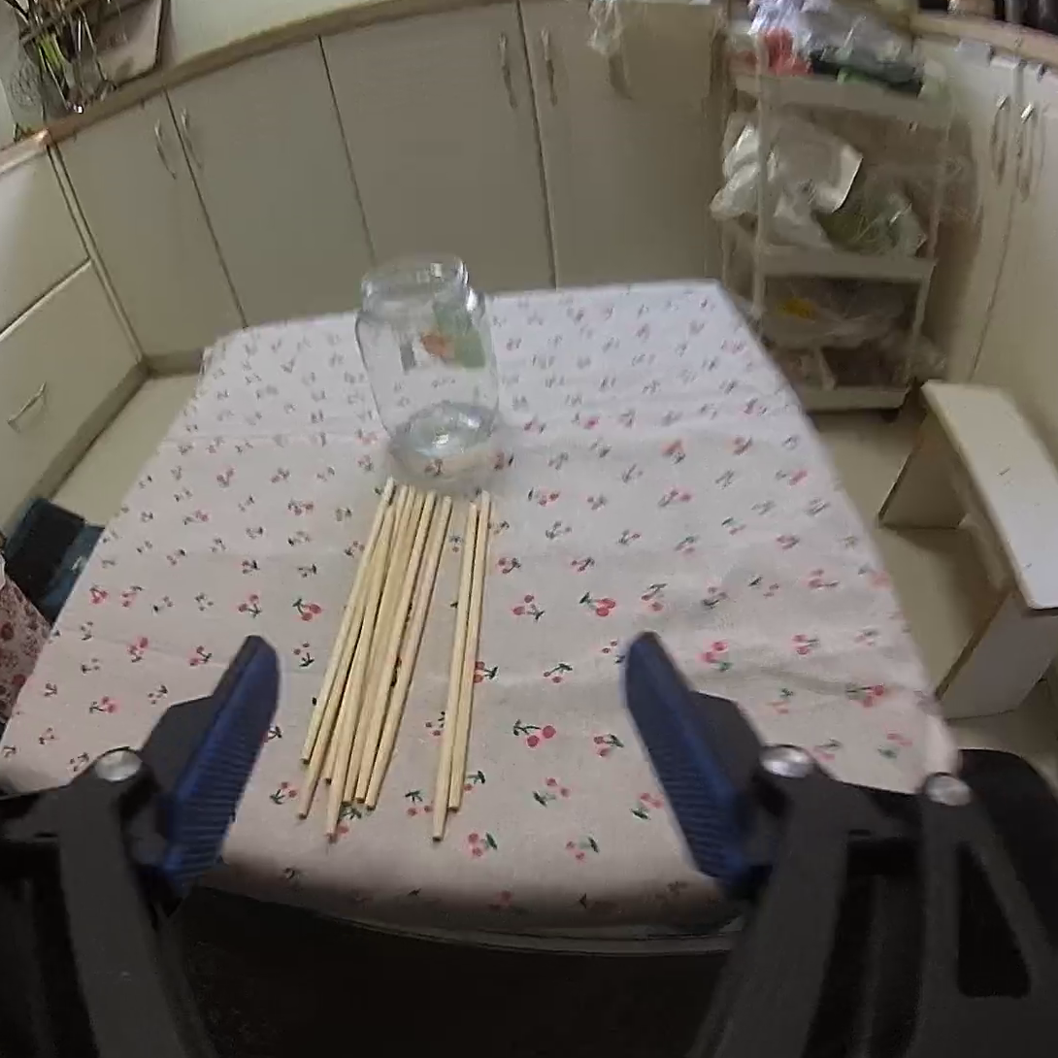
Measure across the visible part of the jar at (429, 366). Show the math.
Actual size ≈ 7.7 cm
Edges: (370, 381), (493, 350)
Size in the image = √((493 - 370)² + (381 - 350)²) = 127 px
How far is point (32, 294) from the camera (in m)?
1.067
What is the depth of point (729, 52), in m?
0.662
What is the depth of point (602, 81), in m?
0.823
